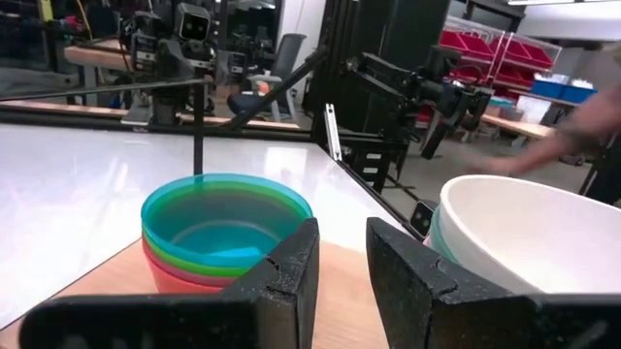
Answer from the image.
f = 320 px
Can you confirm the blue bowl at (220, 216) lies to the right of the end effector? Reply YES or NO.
NO
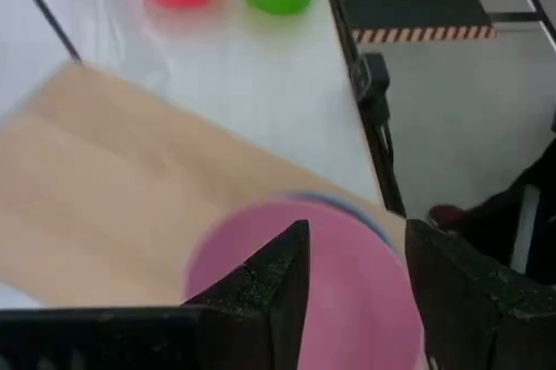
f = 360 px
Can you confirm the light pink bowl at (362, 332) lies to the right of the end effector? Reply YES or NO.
YES
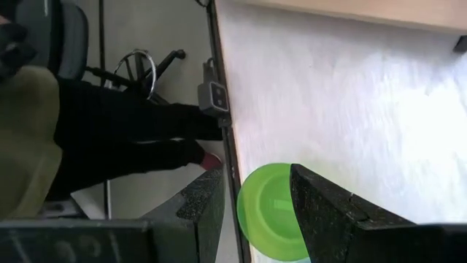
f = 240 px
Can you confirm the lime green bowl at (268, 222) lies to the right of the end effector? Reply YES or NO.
YES
